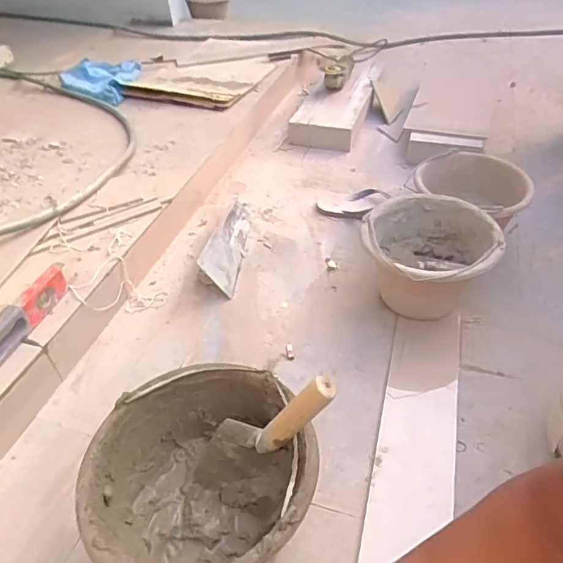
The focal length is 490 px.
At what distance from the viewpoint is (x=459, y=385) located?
85.2 centimetres

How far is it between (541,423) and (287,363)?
1.444 feet

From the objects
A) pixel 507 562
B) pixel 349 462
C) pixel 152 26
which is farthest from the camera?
pixel 152 26

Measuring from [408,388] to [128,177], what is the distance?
812 mm

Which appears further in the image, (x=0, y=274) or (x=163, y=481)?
(x=0, y=274)

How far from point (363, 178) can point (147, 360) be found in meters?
0.787

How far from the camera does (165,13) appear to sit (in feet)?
6.380

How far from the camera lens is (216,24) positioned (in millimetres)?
1964

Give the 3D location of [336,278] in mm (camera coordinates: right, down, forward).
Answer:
(118, -6, 1057)

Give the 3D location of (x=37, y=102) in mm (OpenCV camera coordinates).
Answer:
(-757, -555, 1520)

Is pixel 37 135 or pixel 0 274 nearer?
pixel 0 274

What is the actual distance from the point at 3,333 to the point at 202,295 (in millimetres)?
369

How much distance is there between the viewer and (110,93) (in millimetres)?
1497

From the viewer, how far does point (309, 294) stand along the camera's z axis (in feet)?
3.369

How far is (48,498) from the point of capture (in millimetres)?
743

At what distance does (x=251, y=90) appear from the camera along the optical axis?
149.7 centimetres

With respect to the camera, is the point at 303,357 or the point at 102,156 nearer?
the point at 303,357

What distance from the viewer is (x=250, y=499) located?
644 millimetres

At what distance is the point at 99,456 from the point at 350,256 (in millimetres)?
675

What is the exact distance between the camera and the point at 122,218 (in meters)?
1.060

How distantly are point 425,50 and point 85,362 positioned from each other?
5.872ft

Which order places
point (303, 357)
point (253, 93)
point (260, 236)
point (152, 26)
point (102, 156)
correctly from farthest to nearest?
point (152, 26)
point (253, 93)
point (102, 156)
point (260, 236)
point (303, 357)

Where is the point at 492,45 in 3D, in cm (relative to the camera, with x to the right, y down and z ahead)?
(90.7, -101.2, 210.2)
